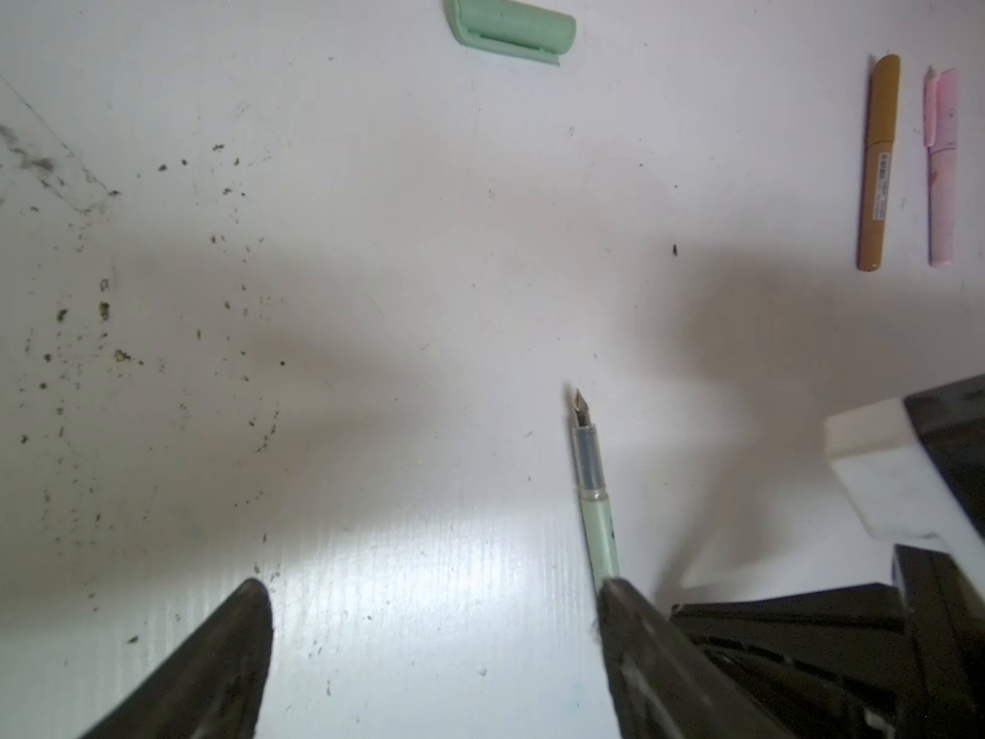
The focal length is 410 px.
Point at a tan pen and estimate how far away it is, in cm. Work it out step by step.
Position in the image: (884, 78)
Edges: (870, 270), (886, 55)
Apparent size = sqrt((886 - 870)**2 + (270 - 55)**2) = 216 px
Actual size ~ 14.0 cm
Depth = focal length * actual size / apparent size = 410 * 14.0 / 216 = 26.6 cm
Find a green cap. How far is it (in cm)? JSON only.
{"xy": [502, 26], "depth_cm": 17.0}
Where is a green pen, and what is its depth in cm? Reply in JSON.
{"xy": [588, 465], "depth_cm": 18.6}
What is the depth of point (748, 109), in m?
0.237
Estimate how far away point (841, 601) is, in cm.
15.9
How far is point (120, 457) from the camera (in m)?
0.127
